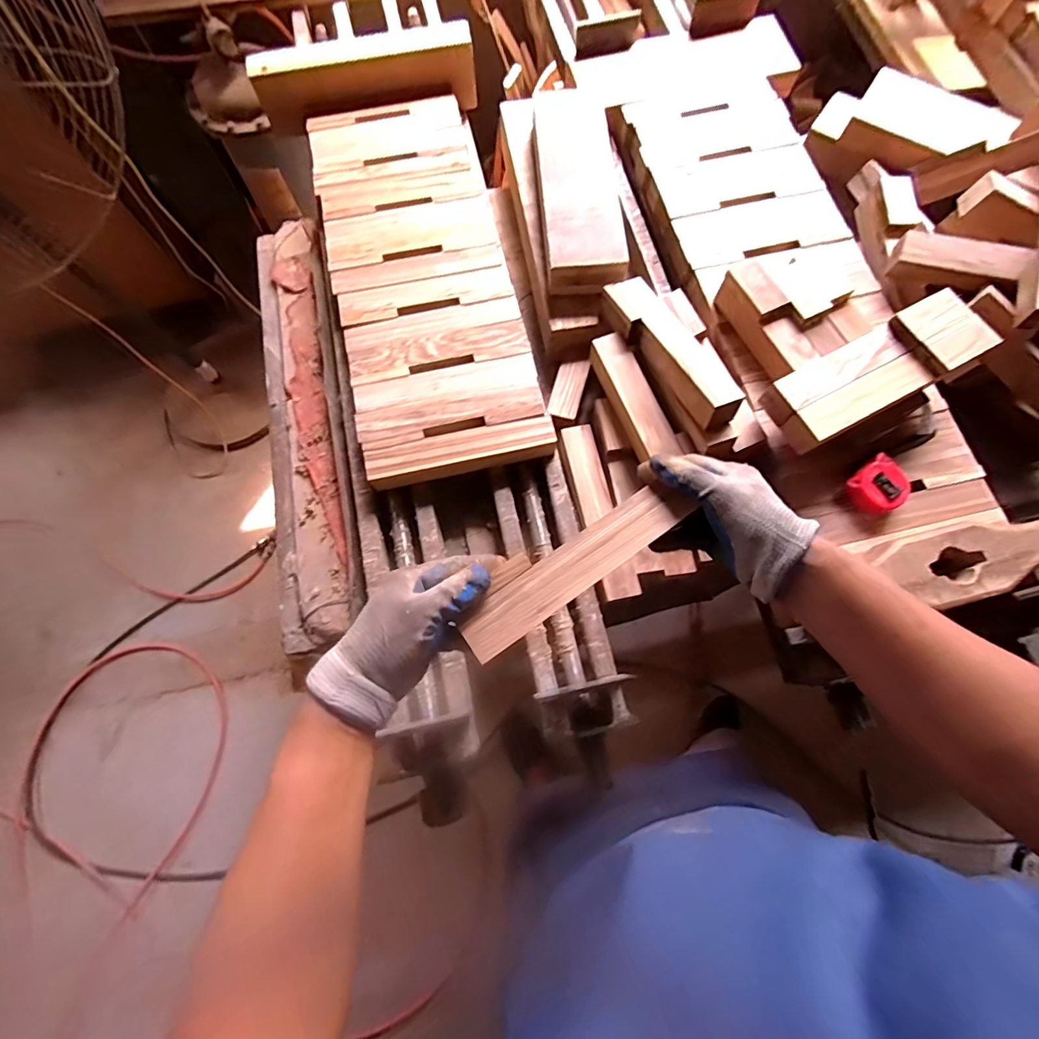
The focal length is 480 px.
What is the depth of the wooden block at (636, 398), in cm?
67.2
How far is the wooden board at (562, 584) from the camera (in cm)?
41.1
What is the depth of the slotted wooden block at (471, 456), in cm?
64.6
